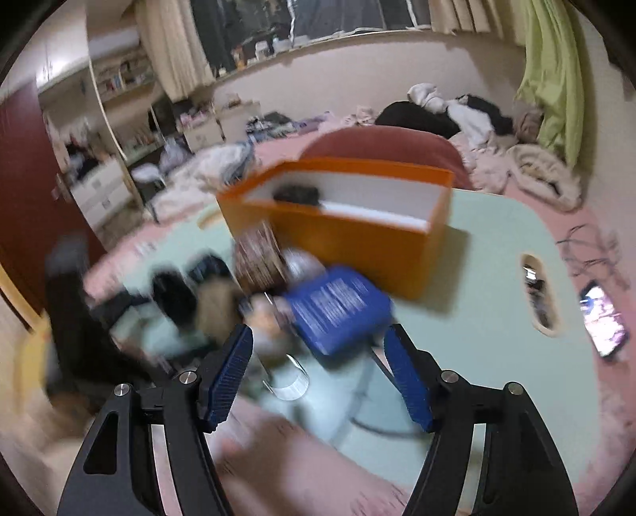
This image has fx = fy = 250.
**As seen in the photo, which lies farther from the camera: the spot at (x=353, y=89) or the spot at (x=451, y=397)?**
the spot at (x=353, y=89)

**Ranking the spot at (x=114, y=307) and the spot at (x=373, y=396) by distance from the camera, which comes out farther?**
the spot at (x=114, y=307)

**Looking at this photo, what's the depth of the spot at (x=336, y=178)?**
306 millimetres

**Compute the depth of the spot at (x=347, y=224) in camera coordinates.**
179 millimetres

**So how far away from us is the spot at (x=242, y=118) in this picture?**
1393 millimetres

